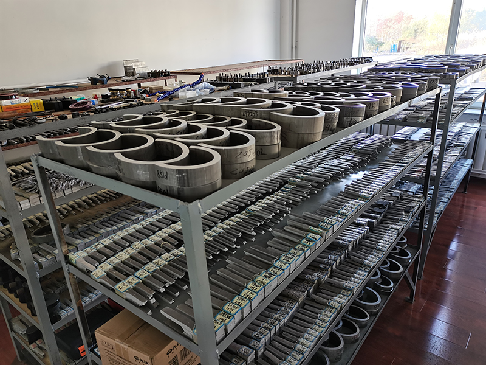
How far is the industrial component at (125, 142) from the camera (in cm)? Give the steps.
Endpoints: (87, 164), (154, 140)
Physical size: about 19.4 cm
Size in pixels = sqrt((154 - 87)^2 + (164 - 140)^2) = 71 px
Focal length: about 360 px
Depth = focal length * physical size / size in pixels = 360 * 19.4 / 71 = 98.4 cm
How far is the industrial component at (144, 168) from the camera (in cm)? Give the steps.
Endpoints: (117, 175), (189, 149)
Physical size: about 18.8 cm
Size in pixels = sqrt((189 - 117)^2 + (175 - 149)^2) = 77 px
Depth = focal length * physical size / size in pixels = 360 * 18.8 / 77 = 87.9 cm
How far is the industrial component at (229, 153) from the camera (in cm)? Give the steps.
Endpoints: (197, 144), (255, 144)
Physical size: about 15.3 cm
Size in pixels = 255 - 197 = 58 px
Depth = focal length * physical size / size in pixels = 360 * 15.3 / 58 = 95.0 cm
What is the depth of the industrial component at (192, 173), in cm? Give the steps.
Endpoints: (155, 173), (221, 173)
Physical size: about 15.1 cm
Size in pixels = 221 - 155 = 66 px
Depth = focal length * physical size / size in pixels = 360 * 15.1 / 66 = 82.4 cm
